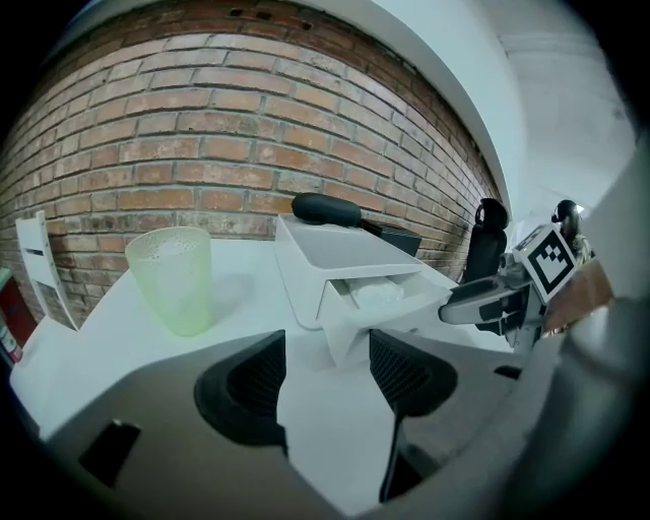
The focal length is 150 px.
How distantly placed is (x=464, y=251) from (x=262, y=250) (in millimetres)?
1451

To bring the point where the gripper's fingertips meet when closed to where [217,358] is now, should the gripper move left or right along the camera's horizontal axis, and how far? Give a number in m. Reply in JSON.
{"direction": "left", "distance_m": 0.051}

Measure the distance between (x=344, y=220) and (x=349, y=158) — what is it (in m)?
0.206

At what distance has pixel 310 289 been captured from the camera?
14.7cm

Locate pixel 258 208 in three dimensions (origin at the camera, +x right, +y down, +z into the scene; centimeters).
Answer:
(-17.0, -12.0, 34.9)

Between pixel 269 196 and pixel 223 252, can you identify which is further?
pixel 269 196

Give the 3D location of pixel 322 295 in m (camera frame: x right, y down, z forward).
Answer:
(-0.005, 0.038, 0.150)

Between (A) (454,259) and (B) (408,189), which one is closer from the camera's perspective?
(B) (408,189)

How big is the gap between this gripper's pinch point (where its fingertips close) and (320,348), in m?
0.063

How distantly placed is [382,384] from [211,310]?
0.175 metres

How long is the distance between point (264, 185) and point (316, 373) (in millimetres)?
376

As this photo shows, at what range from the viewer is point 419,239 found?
46.2 cm

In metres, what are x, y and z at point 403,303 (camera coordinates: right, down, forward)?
(0.065, 0.039, 0.120)

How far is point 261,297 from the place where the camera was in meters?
0.202

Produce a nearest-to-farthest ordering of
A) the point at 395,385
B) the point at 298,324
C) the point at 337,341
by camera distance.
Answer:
the point at 395,385
the point at 337,341
the point at 298,324

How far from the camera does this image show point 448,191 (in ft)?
2.012

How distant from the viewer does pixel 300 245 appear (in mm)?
187

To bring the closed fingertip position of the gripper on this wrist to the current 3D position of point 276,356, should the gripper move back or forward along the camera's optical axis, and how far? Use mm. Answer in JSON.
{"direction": "back", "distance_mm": 39}

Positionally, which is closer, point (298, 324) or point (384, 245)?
point (298, 324)

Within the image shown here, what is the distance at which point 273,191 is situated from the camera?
34.6 centimetres

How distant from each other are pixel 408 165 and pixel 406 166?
0.48 inches

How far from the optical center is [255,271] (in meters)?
0.253

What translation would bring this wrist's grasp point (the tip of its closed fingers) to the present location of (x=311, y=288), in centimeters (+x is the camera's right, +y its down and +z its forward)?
(-2.4, -2.3, 3.6)

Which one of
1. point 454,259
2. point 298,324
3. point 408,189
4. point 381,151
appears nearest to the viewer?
point 298,324

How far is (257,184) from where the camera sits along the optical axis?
323 millimetres

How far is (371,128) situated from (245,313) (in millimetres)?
532

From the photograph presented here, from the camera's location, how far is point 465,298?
6.03 inches
